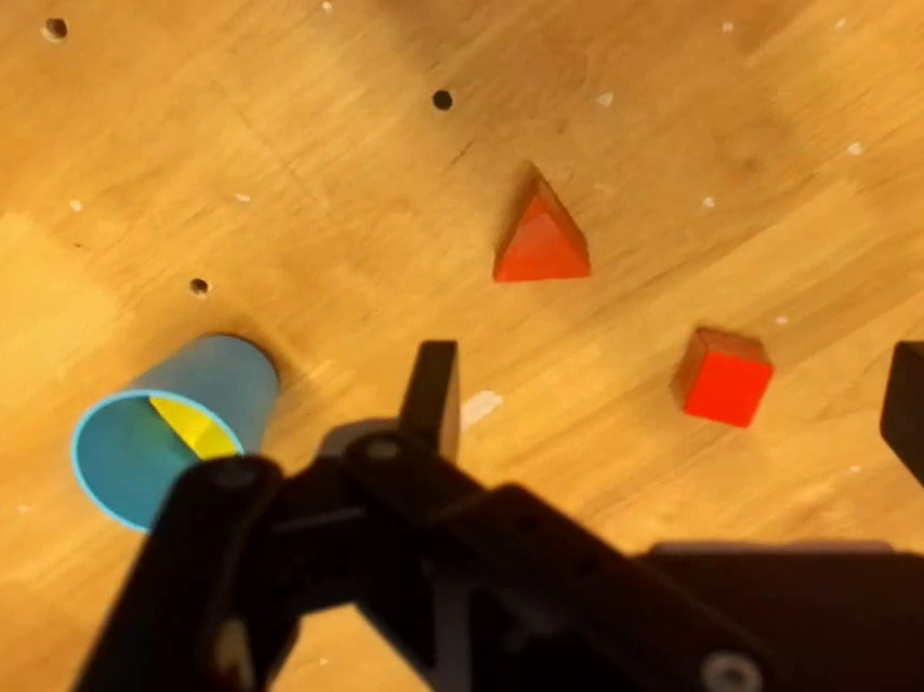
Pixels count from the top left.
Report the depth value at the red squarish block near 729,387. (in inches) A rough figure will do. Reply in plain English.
The depth of the red squarish block near 729,387 is 17 in.
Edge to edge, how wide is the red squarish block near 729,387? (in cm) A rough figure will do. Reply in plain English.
A grasp on the red squarish block near 729,387 requires a jaw opening of about 5 cm.
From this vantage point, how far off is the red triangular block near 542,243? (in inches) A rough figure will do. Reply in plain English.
The estimated depth of the red triangular block near 542,243 from the camera is 15 in.
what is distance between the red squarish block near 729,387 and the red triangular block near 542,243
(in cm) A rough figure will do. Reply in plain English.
As the crow flies, the red squarish block near 729,387 to the red triangular block near 542,243 is 13 cm.
